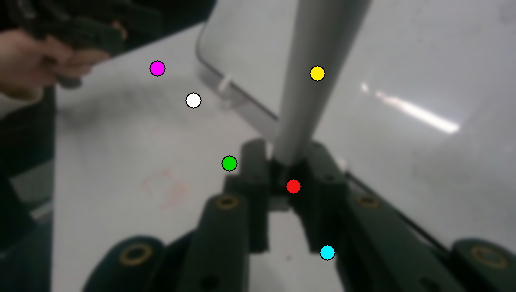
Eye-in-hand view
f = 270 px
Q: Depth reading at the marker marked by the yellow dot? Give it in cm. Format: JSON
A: {"estimate_cm": 5.5}
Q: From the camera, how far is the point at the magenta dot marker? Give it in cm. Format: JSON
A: {"estimate_cm": 43.3}
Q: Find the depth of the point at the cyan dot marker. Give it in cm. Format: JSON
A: {"estimate_cm": 7.8}
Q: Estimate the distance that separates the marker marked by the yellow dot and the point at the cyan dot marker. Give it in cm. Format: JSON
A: {"estimate_cm": 5.2}
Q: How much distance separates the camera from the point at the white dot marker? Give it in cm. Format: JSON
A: {"estimate_cm": 34.1}
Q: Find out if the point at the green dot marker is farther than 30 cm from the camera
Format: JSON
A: {"estimate": false}
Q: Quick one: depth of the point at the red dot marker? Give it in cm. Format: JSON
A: {"estimate_cm": 9.6}
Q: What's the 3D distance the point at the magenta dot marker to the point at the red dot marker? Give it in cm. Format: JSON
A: {"estimate_cm": 40.5}
